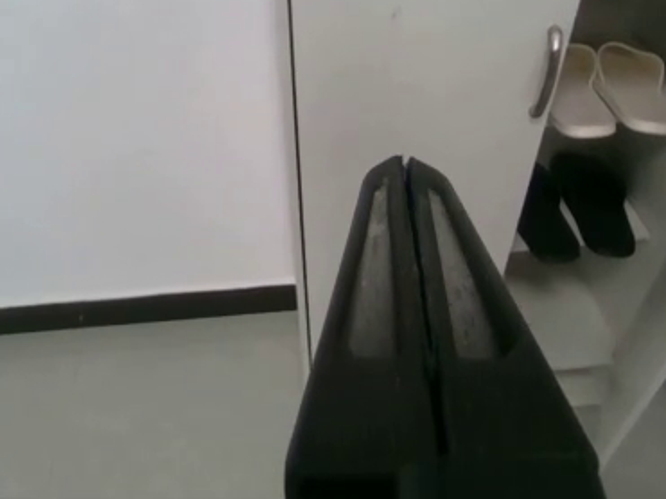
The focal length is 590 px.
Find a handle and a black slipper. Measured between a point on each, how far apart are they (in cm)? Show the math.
Handle: at (557, 45), depth: about 52.4 cm
Black slipper: at (593, 187), depth: about 91.4 cm
Gap in the image plane: about 22.2 cm
Depth gap = 91.4 - 52.4 = 39.0 cm
Total distance = sqrt(gap in the image plane^2 + depth gap^2) = sqrt(22.2^2 + 39.0^2) = 44.9 cm
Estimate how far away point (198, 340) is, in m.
1.125
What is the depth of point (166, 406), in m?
1.037
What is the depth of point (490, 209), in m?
0.670
